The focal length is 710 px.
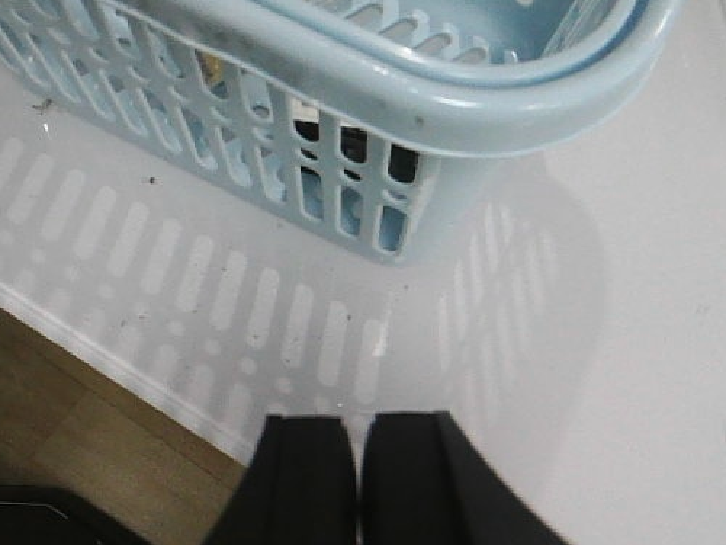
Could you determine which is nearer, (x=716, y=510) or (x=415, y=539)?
(x=415, y=539)

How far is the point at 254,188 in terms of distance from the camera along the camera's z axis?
0.345 m

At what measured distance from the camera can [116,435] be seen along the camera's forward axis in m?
1.078

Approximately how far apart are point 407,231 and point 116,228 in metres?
0.155

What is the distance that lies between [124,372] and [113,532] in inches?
29.84

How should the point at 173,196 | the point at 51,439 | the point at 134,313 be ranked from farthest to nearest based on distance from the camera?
the point at 51,439
the point at 173,196
the point at 134,313

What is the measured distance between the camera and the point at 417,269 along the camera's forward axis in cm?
36.5

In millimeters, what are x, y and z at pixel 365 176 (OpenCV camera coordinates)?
(1, -35, 263)

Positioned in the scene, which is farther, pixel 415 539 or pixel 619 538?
pixel 619 538

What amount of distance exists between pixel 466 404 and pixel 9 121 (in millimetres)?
279

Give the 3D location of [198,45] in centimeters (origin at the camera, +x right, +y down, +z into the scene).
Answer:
(-4.5, -6.2, 19.7)

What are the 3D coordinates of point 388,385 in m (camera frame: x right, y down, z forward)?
(0.012, 0.054, 0.341)

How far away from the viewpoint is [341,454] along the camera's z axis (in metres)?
0.101

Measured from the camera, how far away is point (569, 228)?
1.251 ft

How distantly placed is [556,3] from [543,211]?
0.108 meters

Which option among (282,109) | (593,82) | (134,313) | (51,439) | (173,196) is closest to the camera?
(593,82)

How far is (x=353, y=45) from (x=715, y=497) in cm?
27.3

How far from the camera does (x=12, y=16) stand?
11.42 inches

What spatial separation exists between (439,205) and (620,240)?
151mm

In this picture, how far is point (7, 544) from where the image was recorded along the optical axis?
0.871m

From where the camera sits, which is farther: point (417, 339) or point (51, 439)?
point (51, 439)

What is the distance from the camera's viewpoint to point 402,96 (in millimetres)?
180

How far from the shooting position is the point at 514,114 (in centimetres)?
18.0
